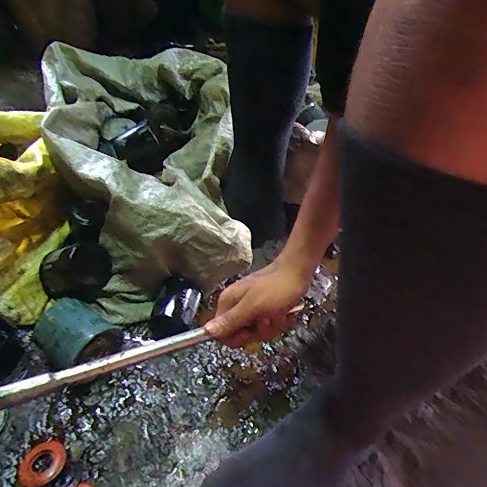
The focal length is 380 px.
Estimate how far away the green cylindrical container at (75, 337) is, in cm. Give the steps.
Endpoints: (32, 335), (124, 335)
Real size ≈ 12.0 cm
Size in the image = 124 - 32 = 92 px
Distance = focal length * real size / size in the image = 380 * 12.0 / 92 = 49.6 cm
